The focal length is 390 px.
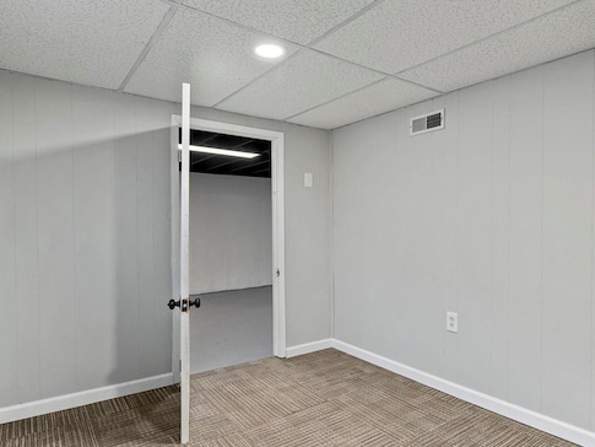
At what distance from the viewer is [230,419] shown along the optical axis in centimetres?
277

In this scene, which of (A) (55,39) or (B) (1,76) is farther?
(B) (1,76)

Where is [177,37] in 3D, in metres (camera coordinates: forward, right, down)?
(2.25, -0.66, -1.03)

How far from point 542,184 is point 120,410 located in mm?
3348

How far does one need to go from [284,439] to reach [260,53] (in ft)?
7.89

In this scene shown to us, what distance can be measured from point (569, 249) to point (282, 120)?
9.06 ft

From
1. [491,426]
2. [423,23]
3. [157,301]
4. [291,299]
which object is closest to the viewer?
[423,23]

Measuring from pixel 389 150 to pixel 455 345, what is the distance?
70.6 inches

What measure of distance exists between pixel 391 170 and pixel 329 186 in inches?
36.1

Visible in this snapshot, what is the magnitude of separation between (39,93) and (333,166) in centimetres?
264

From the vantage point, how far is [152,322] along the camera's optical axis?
133 inches

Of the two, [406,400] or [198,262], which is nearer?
[406,400]

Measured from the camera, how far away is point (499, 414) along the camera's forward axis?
2.68 meters

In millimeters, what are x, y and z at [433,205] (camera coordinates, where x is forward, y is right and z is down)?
(3218, 1137, -147)

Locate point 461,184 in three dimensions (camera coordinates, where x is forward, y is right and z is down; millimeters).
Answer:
(2997, 1282, -299)

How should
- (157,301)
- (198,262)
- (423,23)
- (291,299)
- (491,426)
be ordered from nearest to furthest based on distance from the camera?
(423,23) → (491,426) → (157,301) → (291,299) → (198,262)

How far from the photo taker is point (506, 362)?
8.80 feet

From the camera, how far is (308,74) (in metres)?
2.75

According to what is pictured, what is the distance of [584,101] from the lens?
7.49 ft

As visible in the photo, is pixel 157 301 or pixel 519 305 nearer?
pixel 519 305

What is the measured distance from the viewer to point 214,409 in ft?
9.60

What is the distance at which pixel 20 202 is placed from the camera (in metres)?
2.88

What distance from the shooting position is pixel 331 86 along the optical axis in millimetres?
2983
